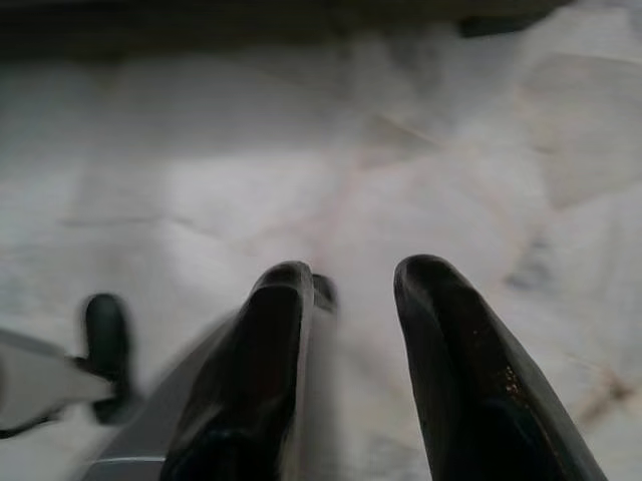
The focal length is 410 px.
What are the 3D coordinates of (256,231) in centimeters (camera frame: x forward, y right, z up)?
(64.1, -10.2, 0.4)

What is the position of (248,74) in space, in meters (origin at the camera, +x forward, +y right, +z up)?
(0.761, -0.137, 0.301)

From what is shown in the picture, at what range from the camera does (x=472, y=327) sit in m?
0.067

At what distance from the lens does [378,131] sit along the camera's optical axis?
0.661m

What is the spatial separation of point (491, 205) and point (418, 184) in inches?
4.83

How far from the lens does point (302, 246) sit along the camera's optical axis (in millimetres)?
640

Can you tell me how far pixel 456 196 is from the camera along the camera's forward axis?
2.143 feet

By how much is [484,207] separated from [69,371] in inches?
24.56

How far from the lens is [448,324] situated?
6.8cm

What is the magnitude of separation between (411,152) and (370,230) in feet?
0.475

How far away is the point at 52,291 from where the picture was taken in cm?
63.2

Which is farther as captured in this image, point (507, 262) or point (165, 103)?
point (165, 103)

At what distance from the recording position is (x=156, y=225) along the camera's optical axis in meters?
0.654

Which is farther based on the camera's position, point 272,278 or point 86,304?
point 86,304

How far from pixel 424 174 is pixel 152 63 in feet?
2.018

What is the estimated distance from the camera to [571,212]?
662 mm

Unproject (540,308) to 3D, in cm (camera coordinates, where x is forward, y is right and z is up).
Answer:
(64.6, 35.0, -11.8)

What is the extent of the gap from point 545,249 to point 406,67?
1.235 ft

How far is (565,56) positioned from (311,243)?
1.941 ft

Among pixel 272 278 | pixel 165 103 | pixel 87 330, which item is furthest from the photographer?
pixel 165 103

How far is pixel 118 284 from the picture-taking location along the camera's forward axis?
2.078ft

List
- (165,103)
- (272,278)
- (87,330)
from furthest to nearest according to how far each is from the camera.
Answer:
(165,103)
(87,330)
(272,278)

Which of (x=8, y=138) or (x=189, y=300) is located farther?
(x=8, y=138)
